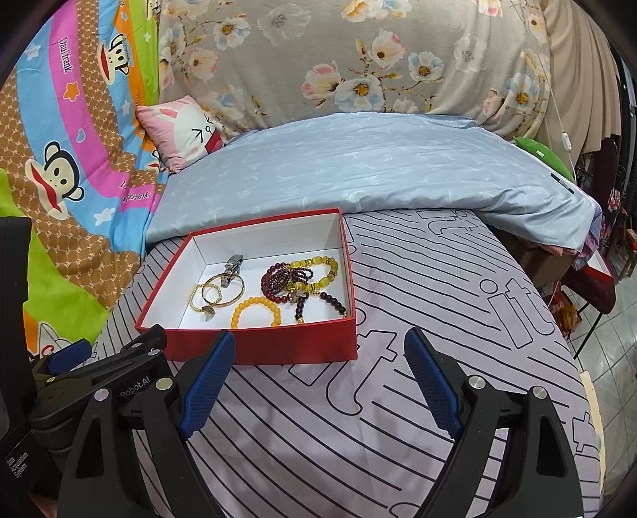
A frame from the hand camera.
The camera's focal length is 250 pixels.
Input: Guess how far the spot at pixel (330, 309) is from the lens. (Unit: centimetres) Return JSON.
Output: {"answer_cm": 27.4}
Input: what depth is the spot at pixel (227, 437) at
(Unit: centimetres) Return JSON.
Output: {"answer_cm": 17.4}
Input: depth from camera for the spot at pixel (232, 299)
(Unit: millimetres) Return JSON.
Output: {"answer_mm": 308}
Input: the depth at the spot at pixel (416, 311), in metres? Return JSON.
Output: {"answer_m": 0.253}
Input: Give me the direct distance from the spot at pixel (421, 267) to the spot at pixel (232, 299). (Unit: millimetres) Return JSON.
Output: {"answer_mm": 250}
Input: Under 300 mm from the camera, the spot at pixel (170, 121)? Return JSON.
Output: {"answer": false}
